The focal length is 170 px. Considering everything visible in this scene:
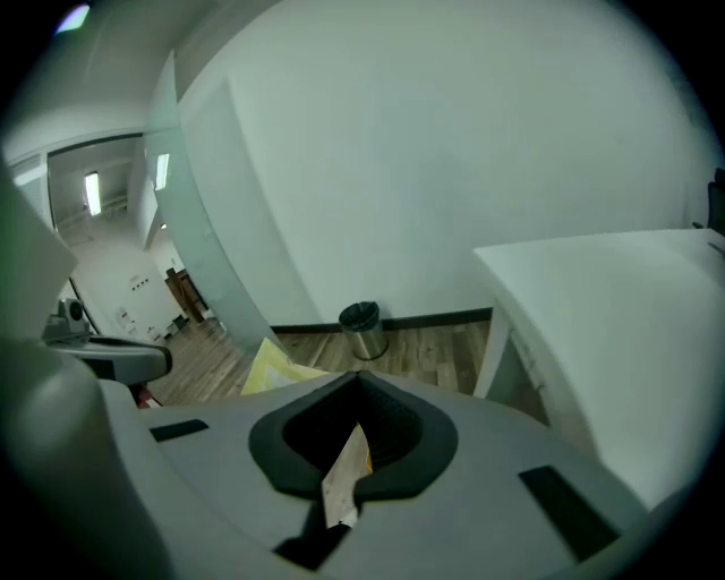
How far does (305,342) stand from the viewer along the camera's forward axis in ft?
4.447

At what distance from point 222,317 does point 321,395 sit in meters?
1.386

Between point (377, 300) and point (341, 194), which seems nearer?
point (341, 194)

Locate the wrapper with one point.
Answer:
(273, 365)

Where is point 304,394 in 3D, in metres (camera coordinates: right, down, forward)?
(-0.028, 0.053, 0.073)

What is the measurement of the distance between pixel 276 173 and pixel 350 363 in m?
1.242

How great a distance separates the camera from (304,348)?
1.296 m

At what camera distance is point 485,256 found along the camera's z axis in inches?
6.89

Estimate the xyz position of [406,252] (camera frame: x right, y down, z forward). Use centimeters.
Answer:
(24.0, -18.8, 89.1)

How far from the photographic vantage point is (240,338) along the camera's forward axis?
3.695ft

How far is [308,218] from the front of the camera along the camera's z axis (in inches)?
36.64

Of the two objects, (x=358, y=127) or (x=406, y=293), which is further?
(x=406, y=293)

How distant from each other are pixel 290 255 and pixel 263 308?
27.82 inches

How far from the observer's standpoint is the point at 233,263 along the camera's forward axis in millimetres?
1285

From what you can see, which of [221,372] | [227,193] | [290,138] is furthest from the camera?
[221,372]

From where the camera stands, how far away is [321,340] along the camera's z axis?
1321 millimetres

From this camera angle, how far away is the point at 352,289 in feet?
3.617

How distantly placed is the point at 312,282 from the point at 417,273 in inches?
27.44
